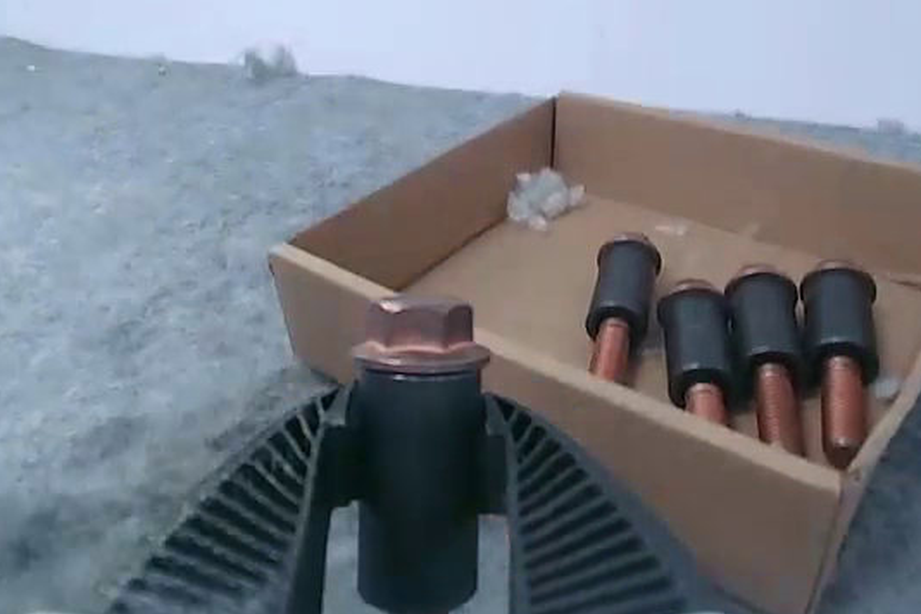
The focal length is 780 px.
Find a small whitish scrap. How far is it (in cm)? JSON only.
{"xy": [544, 194], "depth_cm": 29.1}
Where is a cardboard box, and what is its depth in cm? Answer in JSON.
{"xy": [416, 219], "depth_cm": 25.7}
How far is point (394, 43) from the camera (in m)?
0.442
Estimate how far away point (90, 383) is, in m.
0.229
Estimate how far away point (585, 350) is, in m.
0.226
